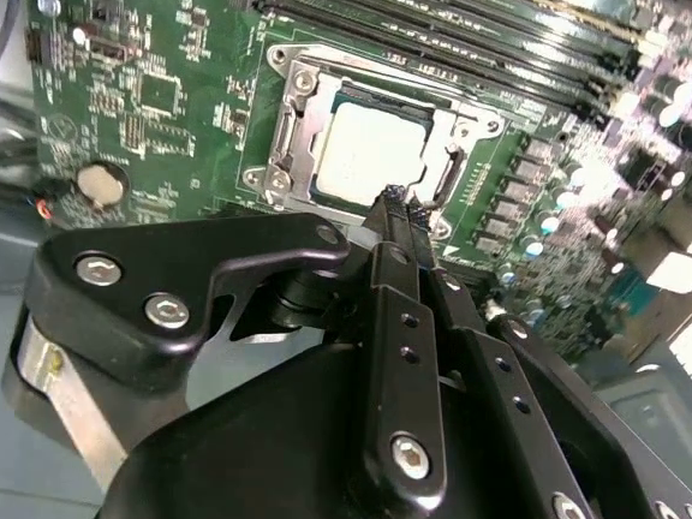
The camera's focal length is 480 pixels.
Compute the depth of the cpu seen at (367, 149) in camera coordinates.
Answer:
202 mm
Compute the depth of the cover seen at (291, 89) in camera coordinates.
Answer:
193 mm
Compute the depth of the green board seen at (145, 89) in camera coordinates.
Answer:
199 mm
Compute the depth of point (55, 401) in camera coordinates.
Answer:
75 mm
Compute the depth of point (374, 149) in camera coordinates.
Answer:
202 mm
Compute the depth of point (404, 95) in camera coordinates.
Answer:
194 mm
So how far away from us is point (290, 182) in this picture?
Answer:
216 mm
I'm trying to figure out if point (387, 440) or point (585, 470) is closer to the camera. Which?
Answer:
Point (387, 440)
